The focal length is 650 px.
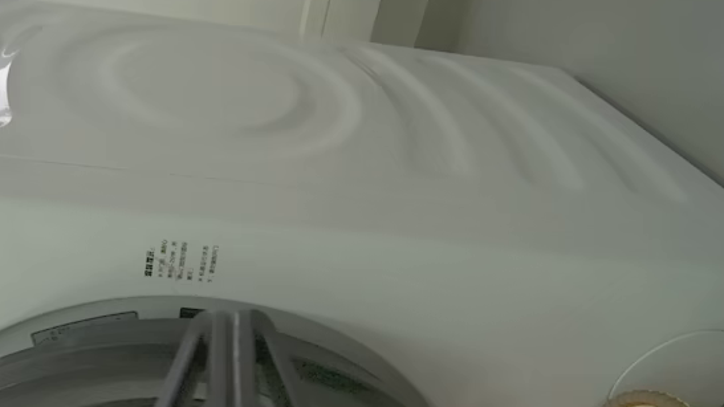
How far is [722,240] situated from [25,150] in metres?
0.514

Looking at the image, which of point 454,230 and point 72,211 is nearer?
point 72,211

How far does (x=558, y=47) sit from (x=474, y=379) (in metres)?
0.704

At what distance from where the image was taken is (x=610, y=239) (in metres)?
0.497

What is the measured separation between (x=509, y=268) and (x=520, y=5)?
83.4cm

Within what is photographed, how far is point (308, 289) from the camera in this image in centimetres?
43.0

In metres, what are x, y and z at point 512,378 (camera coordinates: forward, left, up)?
(0.491, -0.105, -0.126)

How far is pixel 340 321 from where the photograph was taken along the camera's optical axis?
1.461 ft

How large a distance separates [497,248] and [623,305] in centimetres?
10.1

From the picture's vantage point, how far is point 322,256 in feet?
1.395

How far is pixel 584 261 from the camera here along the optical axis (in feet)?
1.528

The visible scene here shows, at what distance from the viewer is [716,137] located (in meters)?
0.746

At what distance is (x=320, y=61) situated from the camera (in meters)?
0.706

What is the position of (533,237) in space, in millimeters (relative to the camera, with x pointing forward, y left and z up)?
(471, -110, -24)

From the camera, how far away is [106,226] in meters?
0.388

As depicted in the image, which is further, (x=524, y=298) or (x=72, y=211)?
(x=524, y=298)

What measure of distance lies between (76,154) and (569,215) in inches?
13.94

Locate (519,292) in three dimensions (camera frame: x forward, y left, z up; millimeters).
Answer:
(460, -100, -60)

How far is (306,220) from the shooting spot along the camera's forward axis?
0.428m

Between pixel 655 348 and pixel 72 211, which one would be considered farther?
pixel 655 348

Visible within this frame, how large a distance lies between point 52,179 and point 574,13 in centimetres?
84.2
